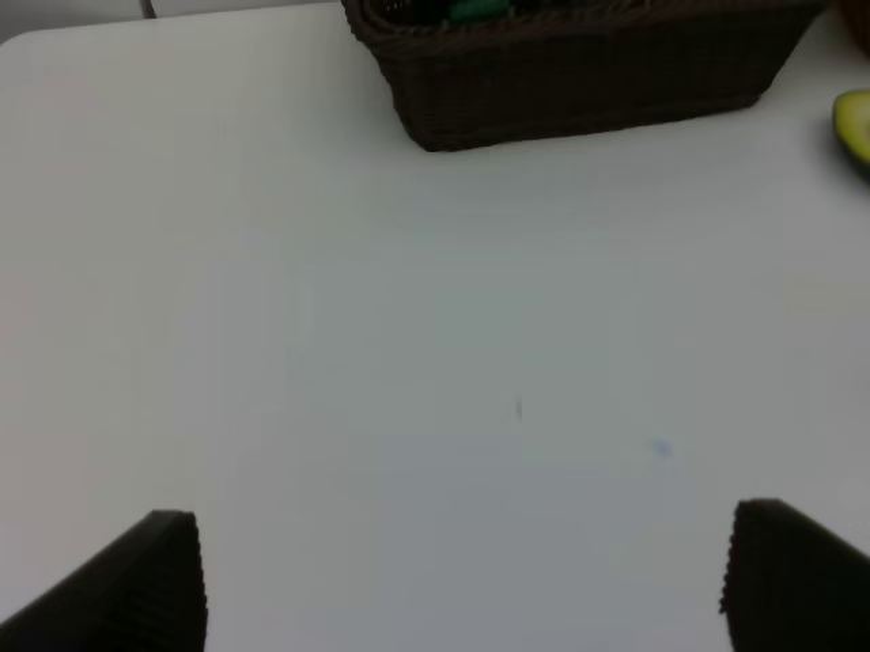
(1) the move, not forward, that aims the claw at the dark basket at (571,82)? In centimeters, please. Leave out the unit. Use signs: + is right and down.
Solution: 7.6, -1.9
(2) If we only count the gripper's forward direction, how far is the dark basket at (571,82) from the fingertips? In centimeters, please. Leave out the unit.
Solution: 41.2
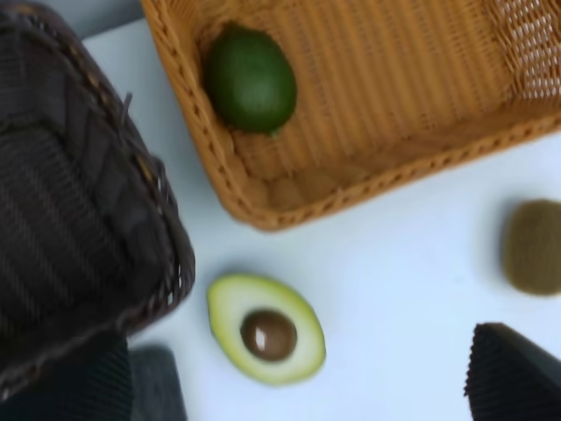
(3) the move, not forward, that aims the claw at the green avocado at (251,80)? In centimeters, please. Leave out the unit. Positive means right and down.
Solution: -2.4, -2.1
(4) If we only count the gripper's forward direction, how far is the halved avocado at (266,328) from the fingertips? In centimeters, please. Leave out the unit.
Solution: 19.3
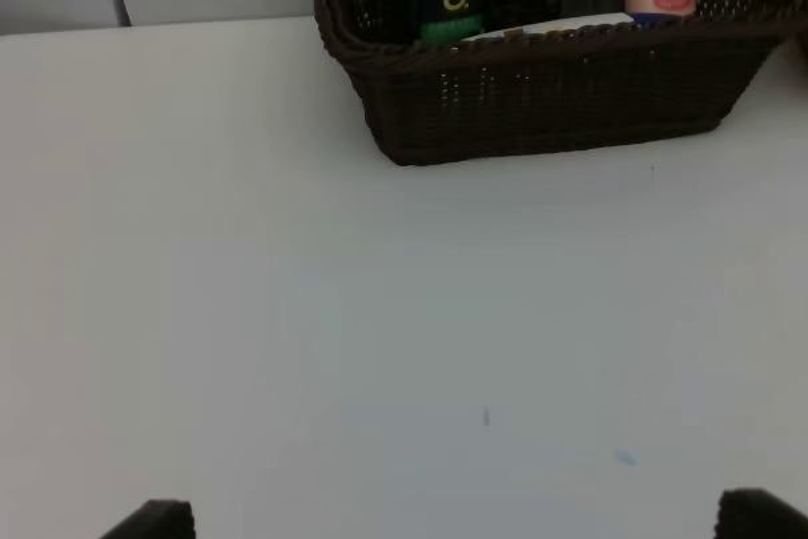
(5) the move, not forward, that aims the claw at the dark brown basket at (559,80)? In centimeters, please. Leave out the unit. Use signs: + is right and down.
Solution: 7.4, -2.0
(6) If we only count the gripper's forward direction, how far is the dark brown basket at (559,80) from the fingertips? In centimeters, please. Leave out the unit.
Solution: 40.0
